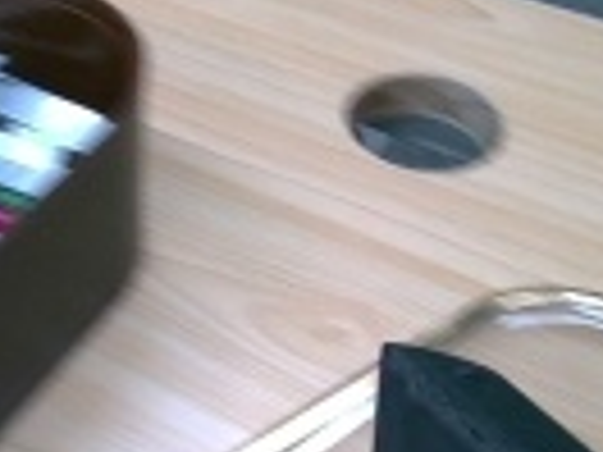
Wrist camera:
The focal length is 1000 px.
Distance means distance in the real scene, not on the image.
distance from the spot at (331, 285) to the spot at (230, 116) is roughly 7.9 cm
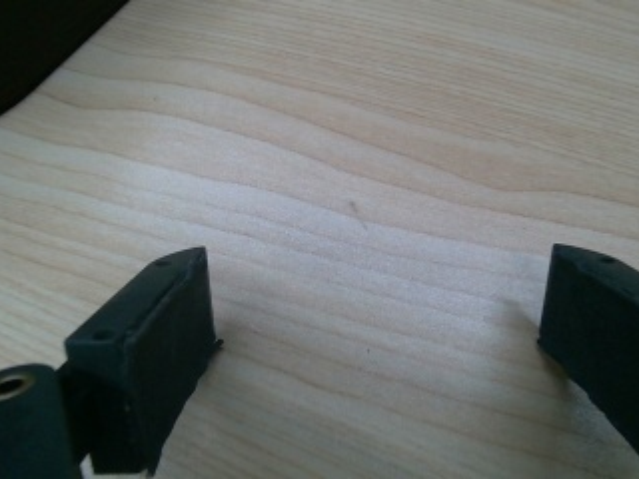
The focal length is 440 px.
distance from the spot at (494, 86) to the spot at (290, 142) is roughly 7.1 cm
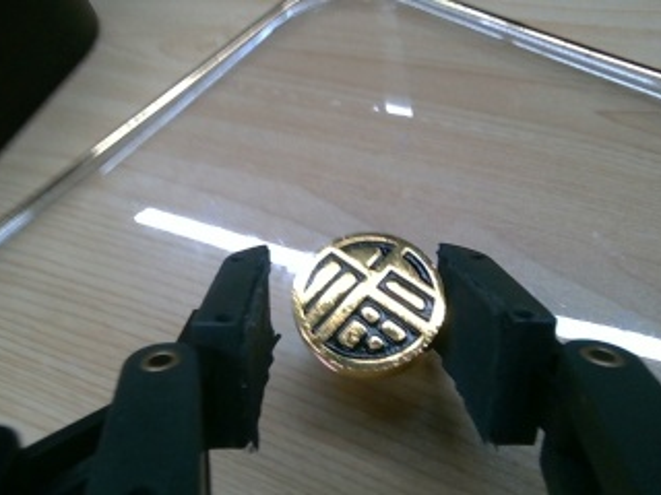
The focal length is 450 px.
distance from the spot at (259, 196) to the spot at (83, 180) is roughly 7.0 cm
